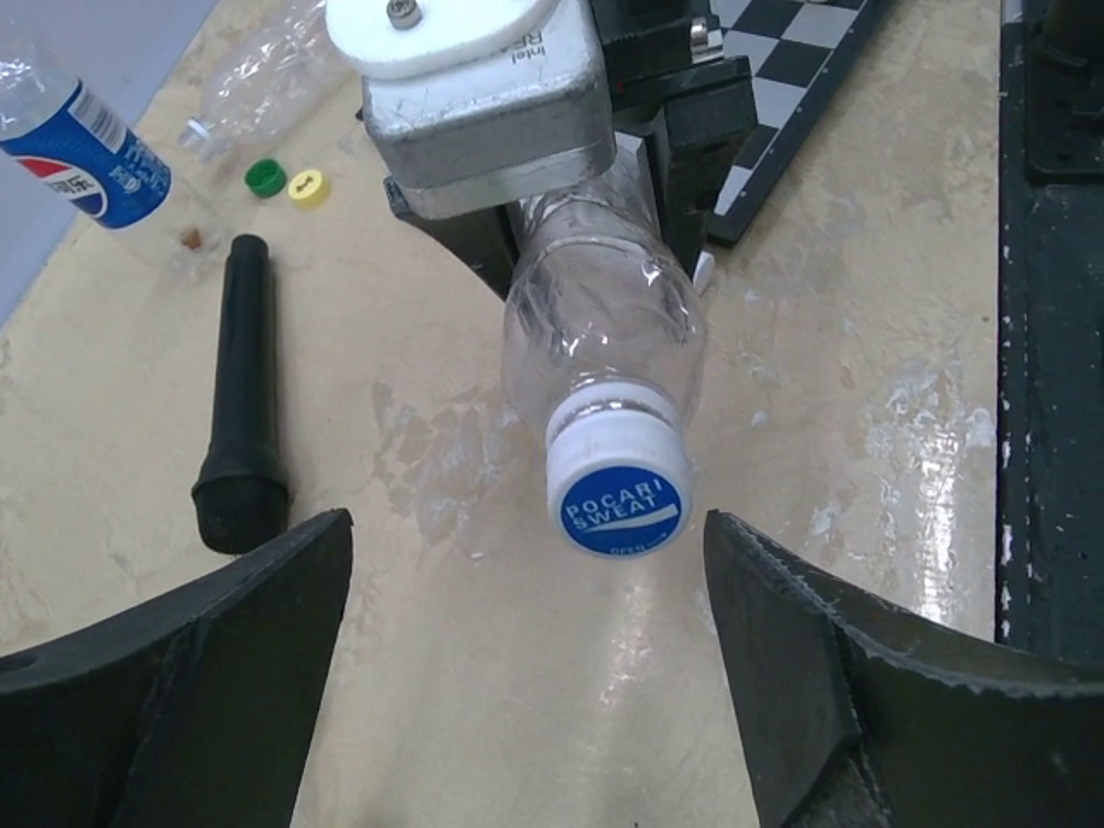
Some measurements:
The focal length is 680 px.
1. Confirm or deny: the white cap at (618, 475) is wider than 1 centimeter. (yes/no)
Yes
2. Which object, the black microphone at (238, 492) or the bottle at (604, 349), has more distance to the camera?
The black microphone
3. Estimate how far from the lens the white cap at (618, 475) is.
13.0 centimeters
